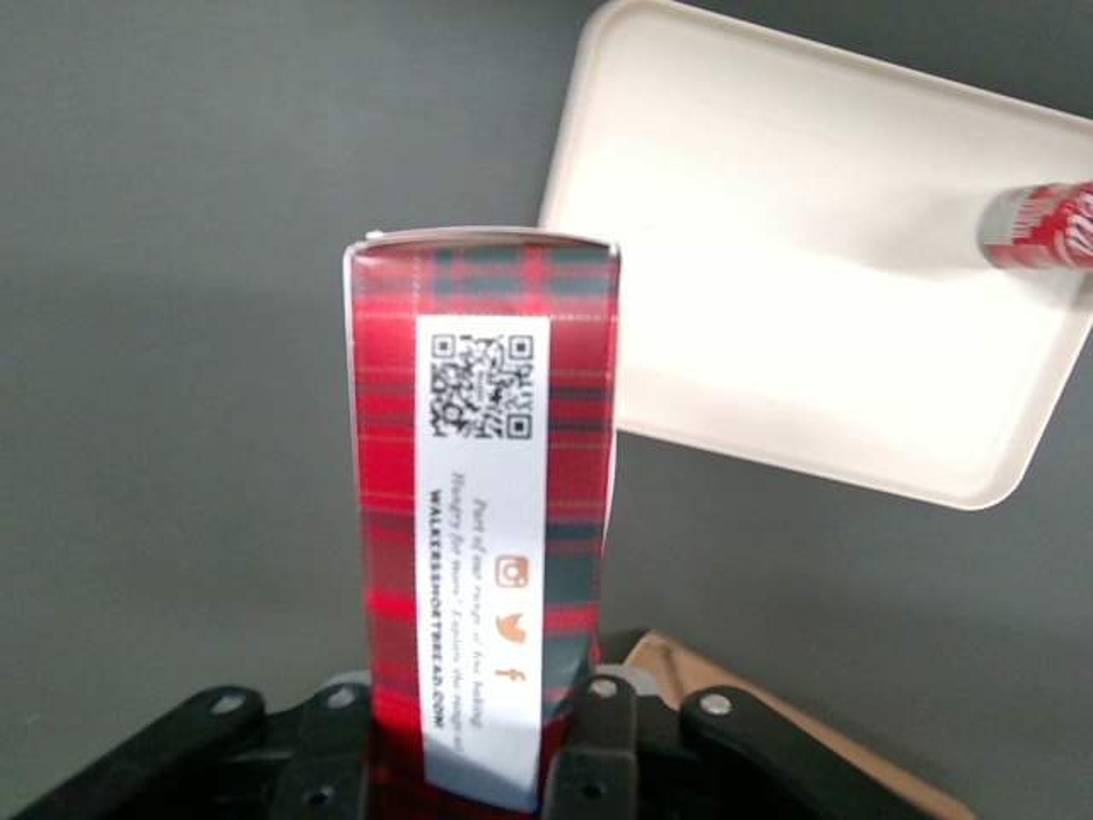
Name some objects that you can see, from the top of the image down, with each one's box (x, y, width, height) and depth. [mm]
- white plastic tray: [541, 0, 552, 509], 445 mm
- red soda can: [979, 183, 114, 87], 381 mm

